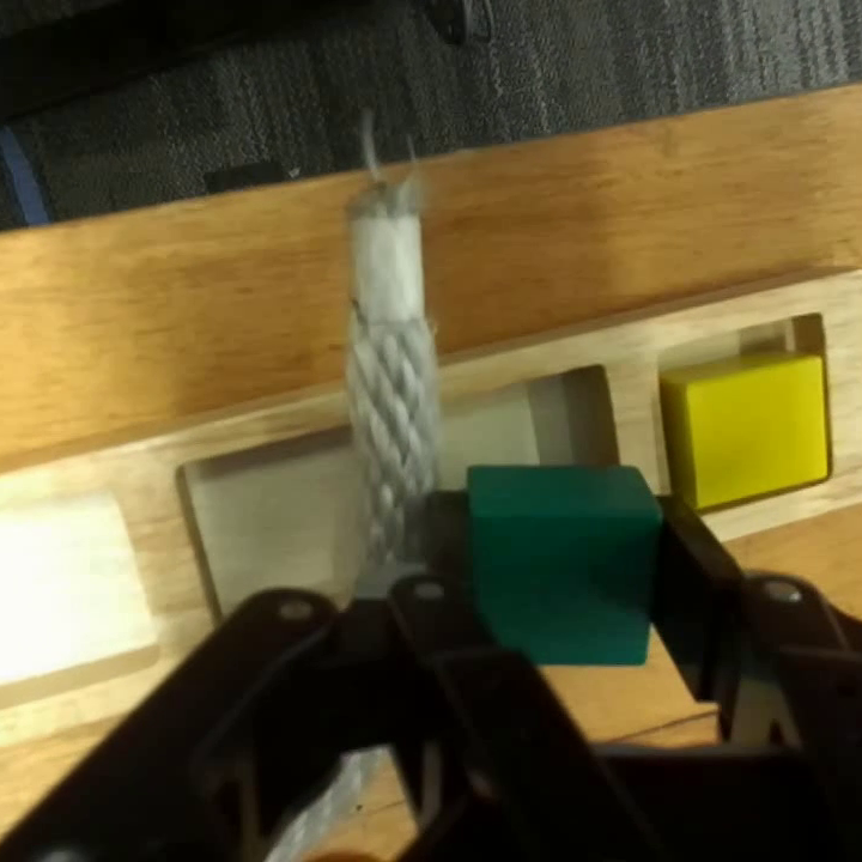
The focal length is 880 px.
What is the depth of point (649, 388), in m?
0.187
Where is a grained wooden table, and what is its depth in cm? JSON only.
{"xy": [109, 313], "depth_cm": 17.0}
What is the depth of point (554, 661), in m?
0.156
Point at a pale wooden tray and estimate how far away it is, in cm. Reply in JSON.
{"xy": [163, 540], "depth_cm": 17.3}
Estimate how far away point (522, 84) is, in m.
1.059
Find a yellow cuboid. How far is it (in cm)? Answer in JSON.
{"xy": [759, 433], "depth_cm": 18.9}
